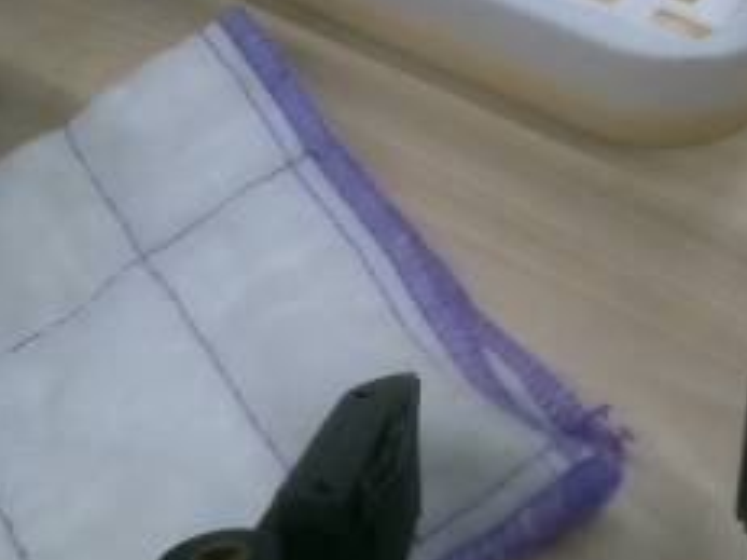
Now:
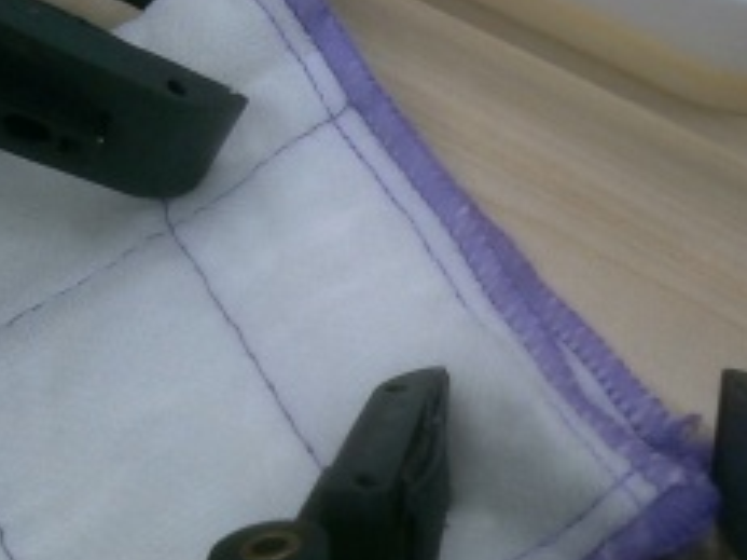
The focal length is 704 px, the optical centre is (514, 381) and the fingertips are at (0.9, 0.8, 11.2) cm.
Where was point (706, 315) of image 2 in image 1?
[616, 318]
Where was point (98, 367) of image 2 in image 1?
[94, 377]
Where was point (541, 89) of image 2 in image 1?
[474, 130]
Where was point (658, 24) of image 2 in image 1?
[566, 74]
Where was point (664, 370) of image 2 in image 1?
[581, 367]
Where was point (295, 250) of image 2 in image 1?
[257, 277]
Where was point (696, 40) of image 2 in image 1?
[599, 87]
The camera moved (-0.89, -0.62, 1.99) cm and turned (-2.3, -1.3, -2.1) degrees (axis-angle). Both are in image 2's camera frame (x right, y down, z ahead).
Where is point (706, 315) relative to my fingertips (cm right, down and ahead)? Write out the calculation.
Match in image 1: (616, 318)
Lens distortion: small
With the camera's turn undone = (616, 318) rotated by (2.3, 1.3, 2.1) degrees = (636, 293)
Shift in x = 636 - 706 = -70 px
Pixels from centre = 636 - 514 = 122 px
Depth = (focal length * move right - pixels from centre * move ahead) / shift = (704 * (-0.89) - 122 * 1.99) / (-70) = (-626.56 - 242.78) / (-70) = -869.34 / (-70) = 12.4 cm
Right of the camera = (x - centre x) * depth / focal length = (706 - 514) * 12.4 / 704 = 3.4 cm
Down from the camera = (y - centre y) * depth / focal length = (315 - 381) * 12.4 / 704 = -1.2 cm
Offset = (right, down, depth) - fingertips = (3.4, -1.2, 12.4) - (0.9, 0.8, 11.2) = (2.5, -2.0, 1.2) cm
Between the fingers? no
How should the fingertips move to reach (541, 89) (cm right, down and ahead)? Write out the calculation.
Match in image 1: (474, 130)
Lens distortion: small
With the camera's turn undone = (474, 130) rotated by (2.3, 1.3, 2.1) degrees = (499, 97)
Shift in x = 499 - 541 = -42 px
Pixels from centre = 499 - 514 = -15 px
Depth = (focal length * move right - pixels from centre * move ahead) / shift = (704 * (-0.89) - (-15) * 1.99) / (-42) = (-626.56 - (-29.85)) / (-42) = -596.71 / (-42) = 14.2 cm
Right of the camera = (x - centre x) * depth / focal length = (541 - 514) * 14.2 / 704 = 0.5 cm
Down from the camera = (y - centre y) * depth / focal length = (89 - 381) * 14.2 / 704 = -5.9 cm
Offset = (right, down, depth) - fingertips = (0.5, -5.9, 14.2) - (0.9, 0.8, 11.2) = (-0.4, -6.7, 3.0) cm
Between the fingers? no
